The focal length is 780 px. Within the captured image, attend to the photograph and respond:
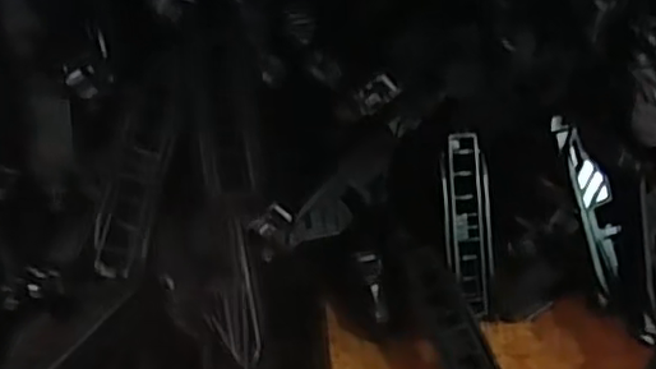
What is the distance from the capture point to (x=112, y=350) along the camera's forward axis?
292 millimetres

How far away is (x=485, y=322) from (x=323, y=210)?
0.292 feet

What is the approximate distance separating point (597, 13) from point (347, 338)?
0.19 metres

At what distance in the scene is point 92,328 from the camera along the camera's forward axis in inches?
11.19

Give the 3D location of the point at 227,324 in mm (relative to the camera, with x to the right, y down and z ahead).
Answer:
(-34, 47, 265)

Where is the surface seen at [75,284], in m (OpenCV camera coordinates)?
(-0.089, 0.035, 0.278)

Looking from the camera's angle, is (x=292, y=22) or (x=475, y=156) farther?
(x=475, y=156)

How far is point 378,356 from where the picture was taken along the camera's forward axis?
12.40 inches

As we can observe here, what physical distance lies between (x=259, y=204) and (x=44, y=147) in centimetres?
7.6

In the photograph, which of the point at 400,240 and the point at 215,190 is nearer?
the point at 215,190

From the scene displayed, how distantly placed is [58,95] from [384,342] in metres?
0.15

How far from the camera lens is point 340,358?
1.033 feet

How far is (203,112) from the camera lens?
26.3 cm

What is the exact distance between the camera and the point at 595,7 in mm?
363

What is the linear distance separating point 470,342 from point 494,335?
3.4 centimetres

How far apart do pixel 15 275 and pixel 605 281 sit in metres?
0.22

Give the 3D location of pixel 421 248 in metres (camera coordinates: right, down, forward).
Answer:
(0.037, 0.025, 0.307)

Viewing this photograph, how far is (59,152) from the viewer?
26.8 centimetres

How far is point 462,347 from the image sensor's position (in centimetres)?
29.1

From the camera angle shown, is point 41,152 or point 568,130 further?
point 568,130

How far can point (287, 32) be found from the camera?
282mm
